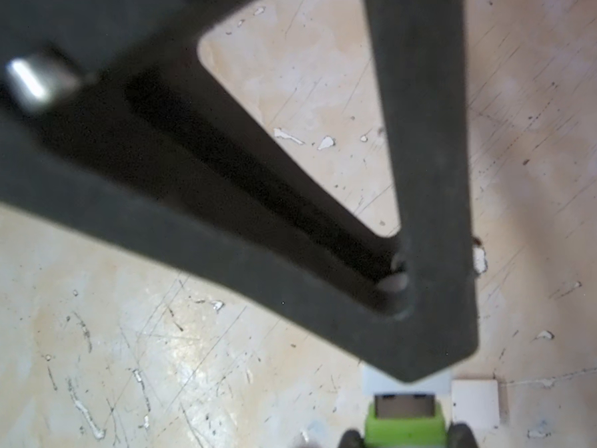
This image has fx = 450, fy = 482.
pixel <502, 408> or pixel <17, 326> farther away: pixel <17, 326>
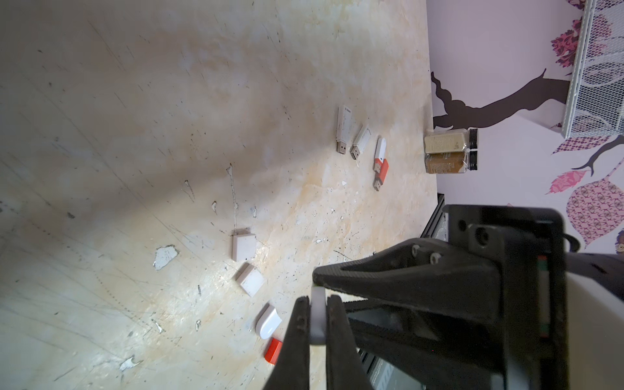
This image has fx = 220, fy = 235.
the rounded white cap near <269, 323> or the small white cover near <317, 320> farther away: the rounded white cap
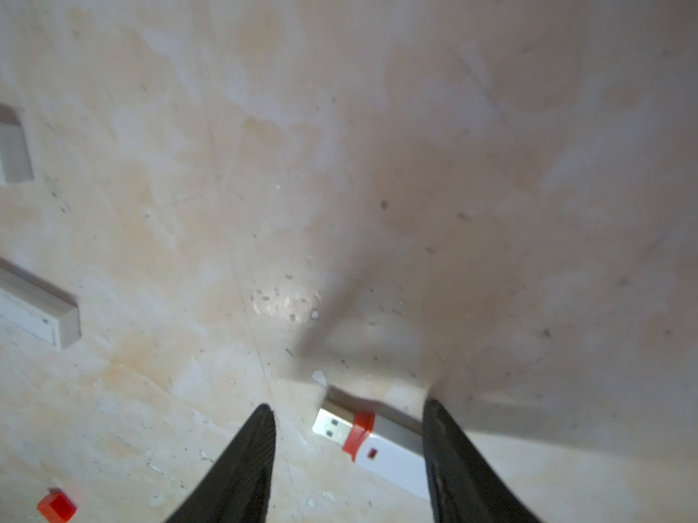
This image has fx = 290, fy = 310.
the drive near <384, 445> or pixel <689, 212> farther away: the drive near <384, 445>
